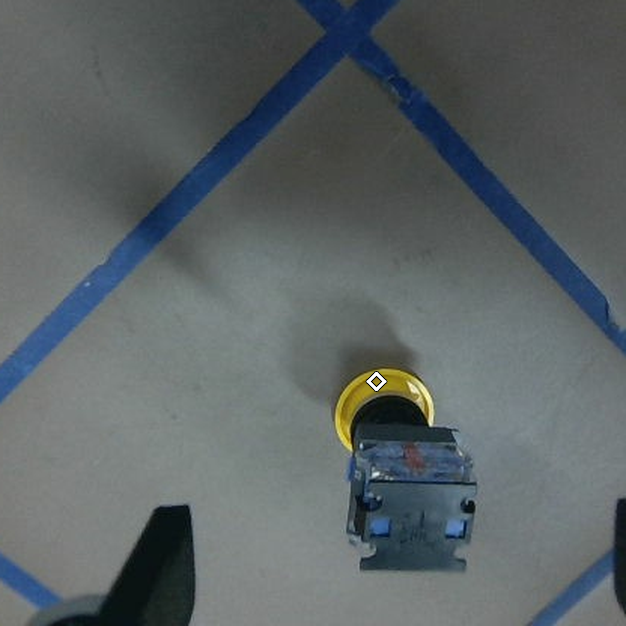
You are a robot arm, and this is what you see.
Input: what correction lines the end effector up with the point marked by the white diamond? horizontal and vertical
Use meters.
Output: You'd go 0.001 metres to the left and 0.006 metres up.
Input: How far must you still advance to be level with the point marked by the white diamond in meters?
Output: Estimated 0.094 metres.
